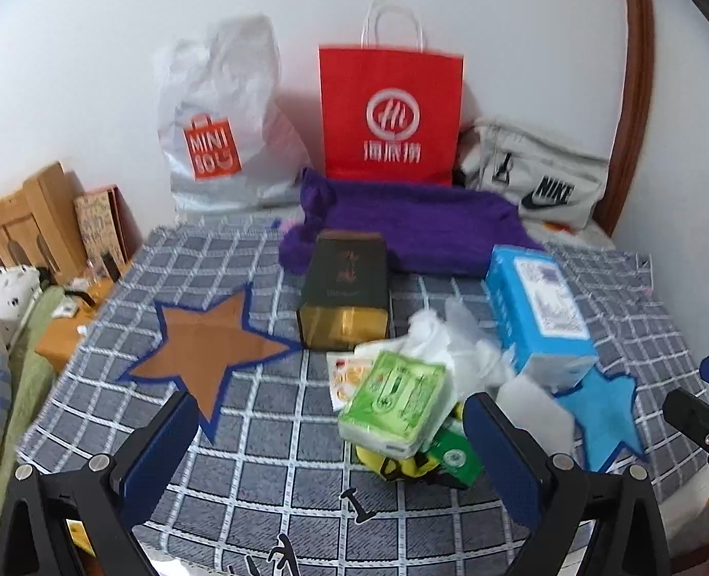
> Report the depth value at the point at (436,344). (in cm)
24.9 centimetres
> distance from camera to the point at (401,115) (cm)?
45.1 centimetres
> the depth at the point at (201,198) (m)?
0.480 metres
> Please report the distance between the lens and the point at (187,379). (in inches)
10.3 inches
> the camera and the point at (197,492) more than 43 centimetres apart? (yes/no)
no
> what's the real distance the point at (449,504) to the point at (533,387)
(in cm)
11.3 centimetres
